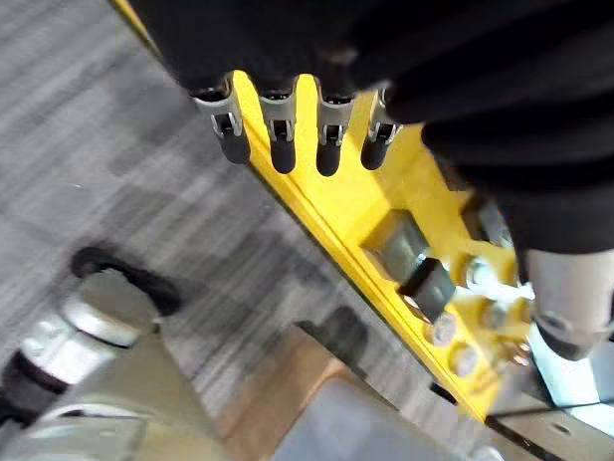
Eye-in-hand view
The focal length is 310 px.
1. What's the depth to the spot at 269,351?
About 27.2 inches.
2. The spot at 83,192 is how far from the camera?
About 19.8 inches.
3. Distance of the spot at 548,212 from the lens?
About 2.2 inches.
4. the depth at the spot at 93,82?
About 19.7 inches.
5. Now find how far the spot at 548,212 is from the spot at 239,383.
About 28.5 inches.
